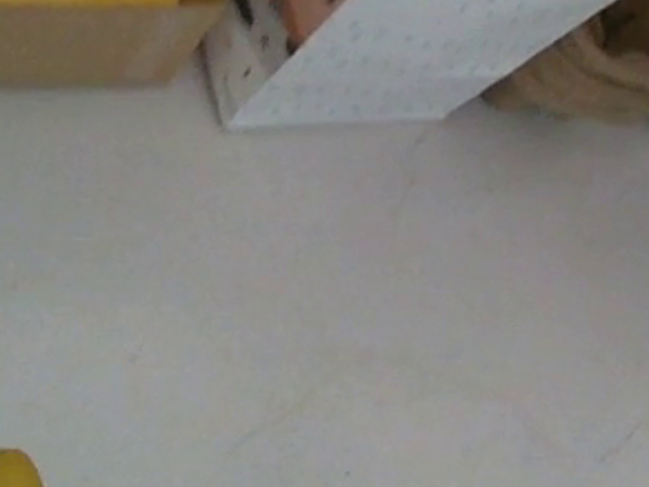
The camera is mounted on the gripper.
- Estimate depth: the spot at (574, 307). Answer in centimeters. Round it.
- It's about 40 cm away.
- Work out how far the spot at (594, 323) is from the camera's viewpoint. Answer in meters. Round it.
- Maybe 0.41 m.
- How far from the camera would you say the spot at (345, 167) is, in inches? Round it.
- Around 14 in.
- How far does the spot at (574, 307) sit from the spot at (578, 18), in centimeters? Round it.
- Roughly 15 cm.
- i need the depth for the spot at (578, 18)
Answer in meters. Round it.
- I'd estimate 0.32 m.
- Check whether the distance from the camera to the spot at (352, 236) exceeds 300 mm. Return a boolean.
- true
